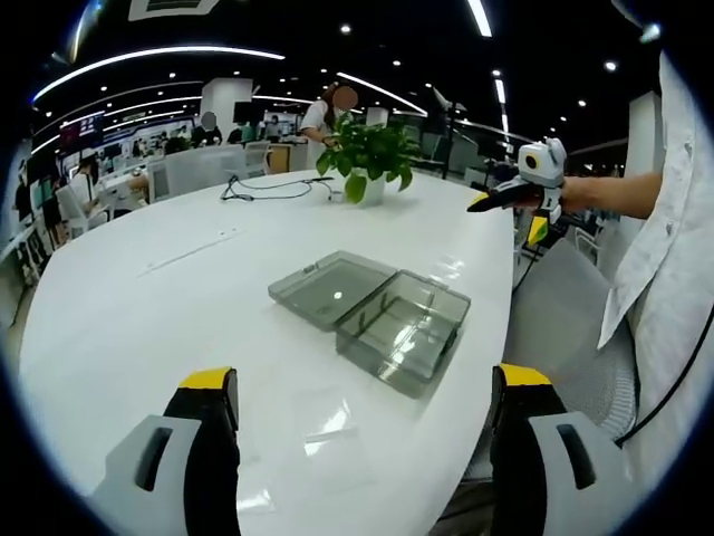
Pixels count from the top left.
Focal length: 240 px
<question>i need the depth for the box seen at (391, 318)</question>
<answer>Somewhere near 32.3 cm.</answer>
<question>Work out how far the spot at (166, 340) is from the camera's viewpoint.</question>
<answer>Depth: 21.7 cm.</answer>
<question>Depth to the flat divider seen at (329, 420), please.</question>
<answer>Around 18.8 cm.</answer>
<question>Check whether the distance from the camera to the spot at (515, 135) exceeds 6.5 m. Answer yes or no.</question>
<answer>No.</answer>
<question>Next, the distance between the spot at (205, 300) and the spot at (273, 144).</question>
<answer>Somewhere around 491.4 cm.</answer>
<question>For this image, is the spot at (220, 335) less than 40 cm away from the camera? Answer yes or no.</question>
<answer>Yes.</answer>
